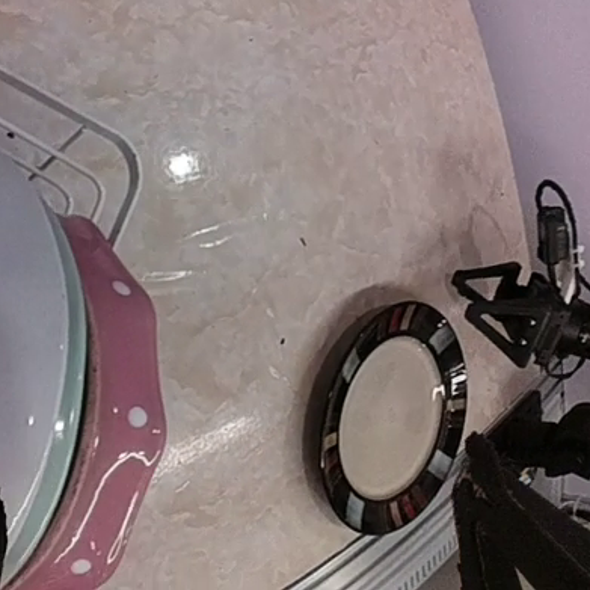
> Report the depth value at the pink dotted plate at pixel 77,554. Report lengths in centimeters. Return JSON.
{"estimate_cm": 14.3}
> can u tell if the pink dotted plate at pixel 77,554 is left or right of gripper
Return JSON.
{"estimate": "left"}
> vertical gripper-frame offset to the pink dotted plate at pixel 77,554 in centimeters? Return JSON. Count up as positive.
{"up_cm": -6.7}
